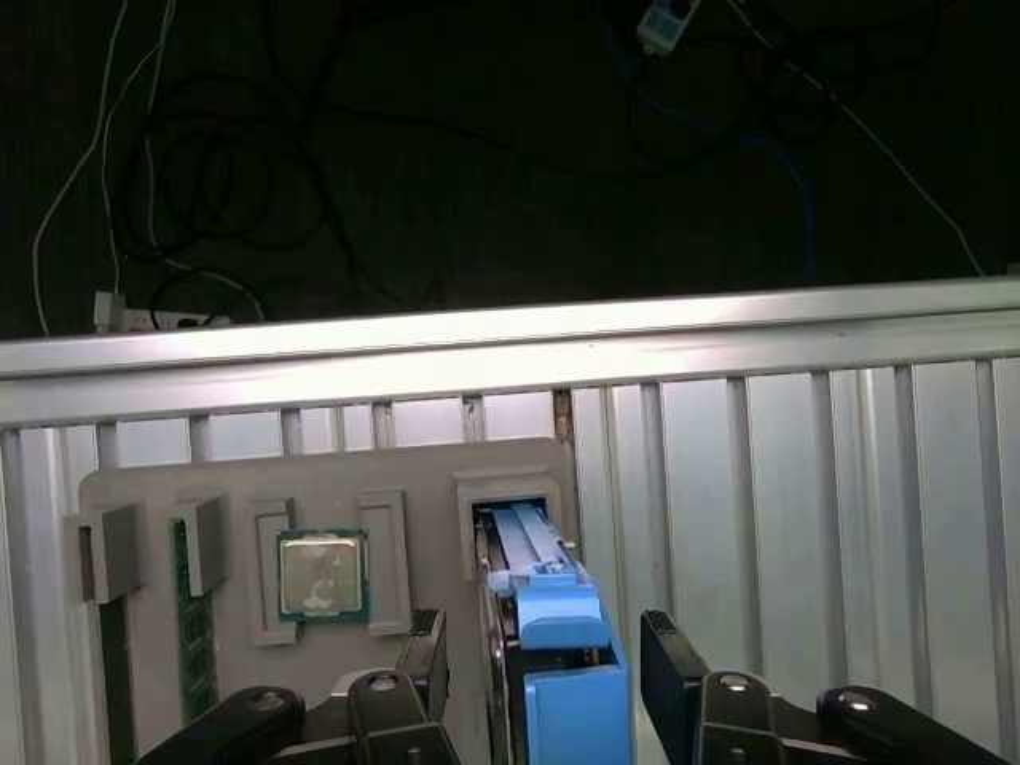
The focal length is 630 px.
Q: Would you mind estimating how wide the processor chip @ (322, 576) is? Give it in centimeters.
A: About 3.6 centimeters across.
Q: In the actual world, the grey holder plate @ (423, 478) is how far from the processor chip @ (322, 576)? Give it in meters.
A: Straight line: 0.056 meters.
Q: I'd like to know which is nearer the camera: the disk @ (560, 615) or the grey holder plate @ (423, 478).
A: The closer one is the disk.
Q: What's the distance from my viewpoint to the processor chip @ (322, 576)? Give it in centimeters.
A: 25.5 centimeters.
